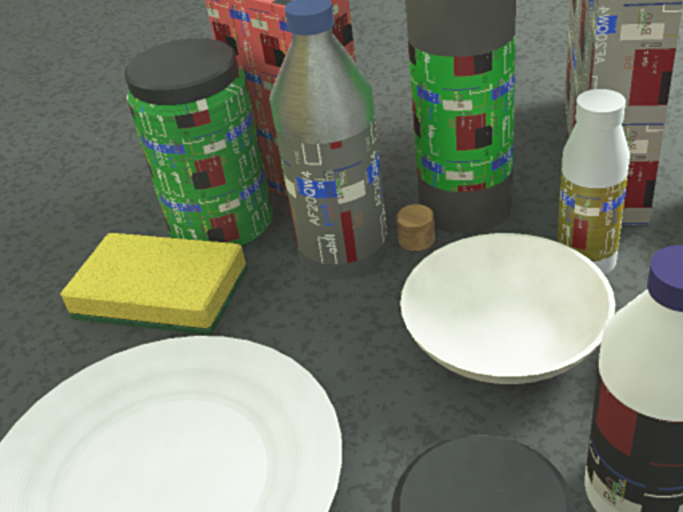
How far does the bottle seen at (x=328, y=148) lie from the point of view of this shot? 54.0 cm
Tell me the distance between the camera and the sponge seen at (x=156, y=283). 59.1 cm
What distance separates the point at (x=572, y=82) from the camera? 69.0 cm
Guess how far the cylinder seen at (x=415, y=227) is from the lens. 61.1 cm
